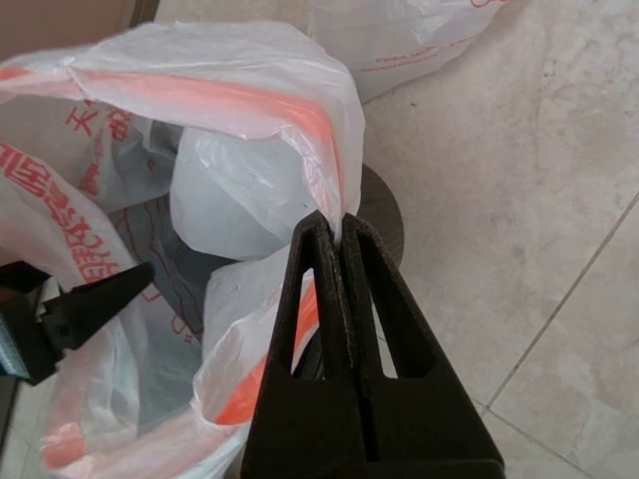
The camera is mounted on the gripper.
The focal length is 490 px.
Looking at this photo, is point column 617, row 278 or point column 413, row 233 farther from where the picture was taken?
point column 413, row 233

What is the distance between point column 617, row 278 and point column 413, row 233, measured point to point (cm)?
20

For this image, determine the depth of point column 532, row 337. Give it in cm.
52

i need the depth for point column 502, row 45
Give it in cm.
49

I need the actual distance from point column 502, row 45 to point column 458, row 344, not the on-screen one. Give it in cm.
32

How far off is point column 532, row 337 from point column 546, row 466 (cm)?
15

